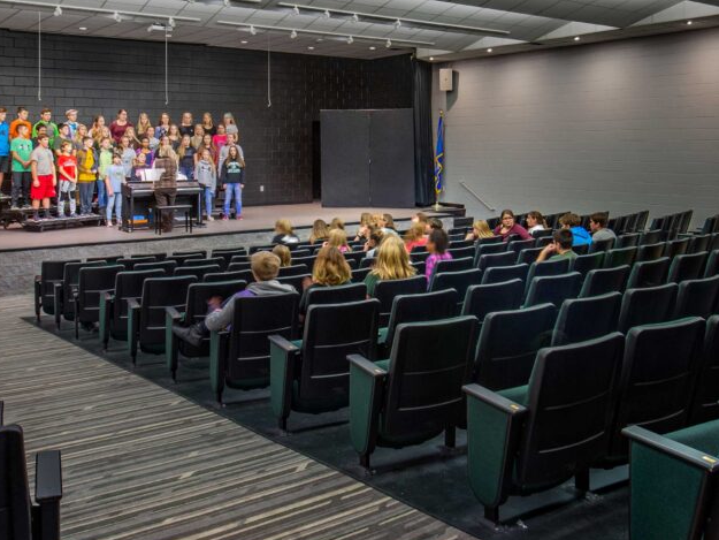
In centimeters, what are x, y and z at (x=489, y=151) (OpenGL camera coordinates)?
(311, 284, -1803)

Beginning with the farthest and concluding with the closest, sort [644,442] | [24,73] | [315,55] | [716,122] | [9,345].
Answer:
[315,55] → [24,73] → [716,122] → [9,345] → [644,442]

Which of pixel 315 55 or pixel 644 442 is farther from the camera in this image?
pixel 315 55

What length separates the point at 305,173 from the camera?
20.6 m

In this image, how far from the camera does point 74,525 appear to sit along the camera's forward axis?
3563 mm

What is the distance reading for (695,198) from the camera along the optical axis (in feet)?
45.6

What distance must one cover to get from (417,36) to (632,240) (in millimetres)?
9759

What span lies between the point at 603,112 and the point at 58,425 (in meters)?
13.1

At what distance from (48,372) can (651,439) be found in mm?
4828

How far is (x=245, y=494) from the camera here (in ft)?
12.4

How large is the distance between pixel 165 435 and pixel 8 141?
12882 millimetres

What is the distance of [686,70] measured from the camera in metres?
13.8

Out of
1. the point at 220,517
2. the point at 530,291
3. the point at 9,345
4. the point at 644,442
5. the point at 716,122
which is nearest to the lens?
the point at 644,442

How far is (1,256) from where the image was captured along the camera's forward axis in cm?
1252

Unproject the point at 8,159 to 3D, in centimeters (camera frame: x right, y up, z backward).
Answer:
(-683, 225, -1580)

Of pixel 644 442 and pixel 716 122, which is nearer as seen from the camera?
pixel 644 442

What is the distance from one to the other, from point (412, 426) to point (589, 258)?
10.5ft

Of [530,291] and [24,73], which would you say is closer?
[530,291]

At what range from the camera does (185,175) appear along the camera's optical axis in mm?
17110

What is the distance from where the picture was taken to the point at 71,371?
6180 mm

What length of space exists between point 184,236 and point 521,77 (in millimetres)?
8257

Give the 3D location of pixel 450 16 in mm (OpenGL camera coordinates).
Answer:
(1751, 4860, -14290)

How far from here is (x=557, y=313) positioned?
440 centimetres
